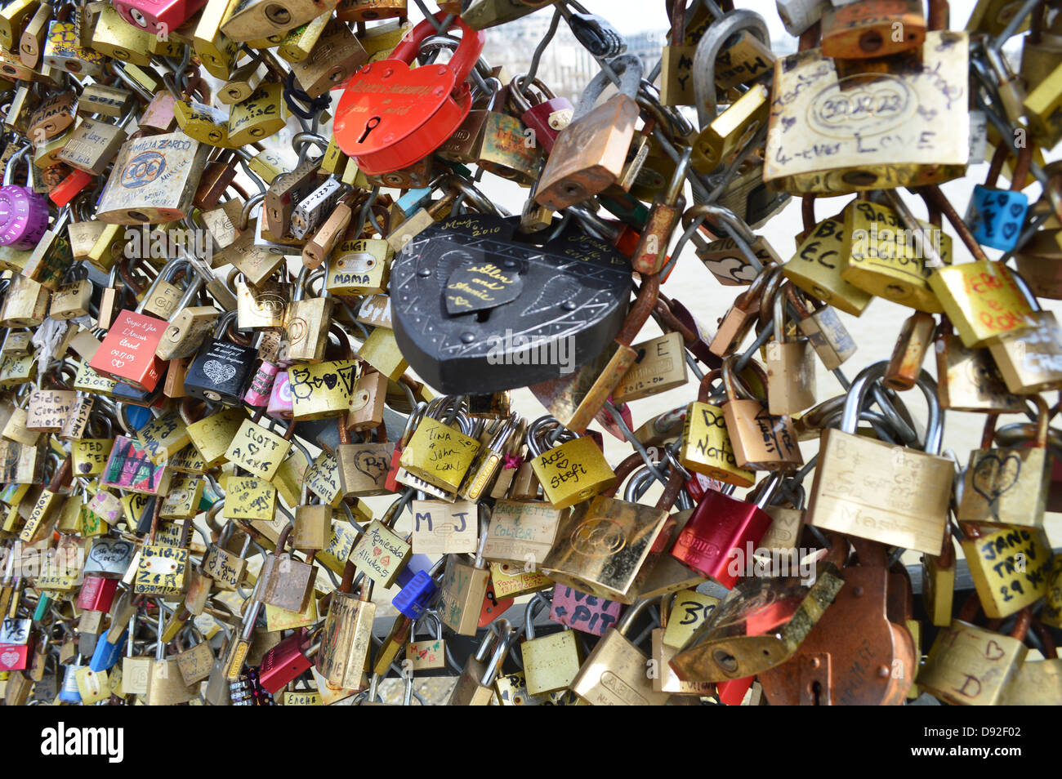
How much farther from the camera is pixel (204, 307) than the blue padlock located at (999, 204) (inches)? approximately 9.3 in
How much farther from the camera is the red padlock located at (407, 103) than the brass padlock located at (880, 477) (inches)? approximately 3.7 in
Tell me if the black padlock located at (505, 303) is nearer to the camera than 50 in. yes
